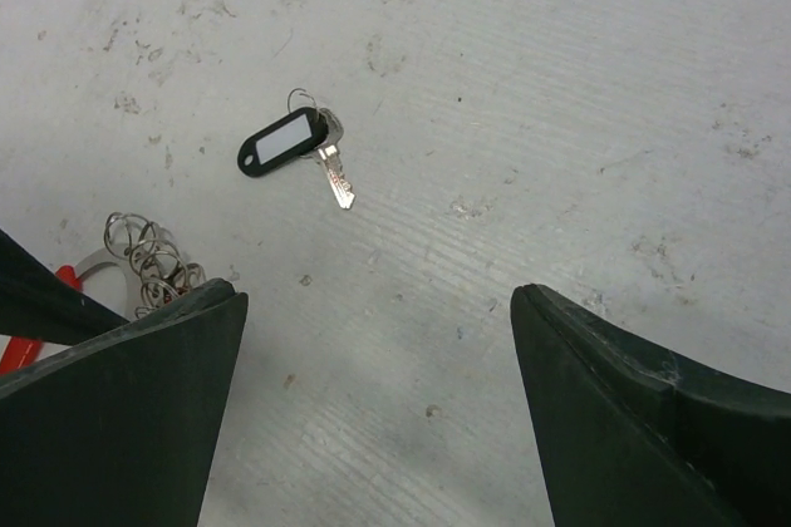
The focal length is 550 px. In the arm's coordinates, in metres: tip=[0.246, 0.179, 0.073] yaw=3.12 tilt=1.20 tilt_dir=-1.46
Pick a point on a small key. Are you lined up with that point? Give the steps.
Small key: pixel (325, 153)
Going straight down, the gripper lands at: (438, 323)
Gap right in the picture ~ -0.051 m
Gap up in the picture ~ 0.081 m
Picture right, in the arm's axes = (cos(yaw), sin(yaw)) = (cos(3.12), sin(3.12)) = (-1.000, 0.022)
Picture up, in the arm's axes = (-sin(yaw), cos(yaw)) = (-0.022, -1.000)
Move = gap right * picture right + gap up * picture up = -0.051 * (-1.000, 0.022) + 0.081 * (-0.022, -1.000) = (0.049, -0.082) m
Target = tip + move = (0.246, 0.179) + (0.049, -0.082) = (0.295, 0.097) m
Distance to move = sqrt(0.049**2 + (-0.082)**2) = 0.096 m
Lined up (within 0.02 m)? 0.096 >= 0.02, so no
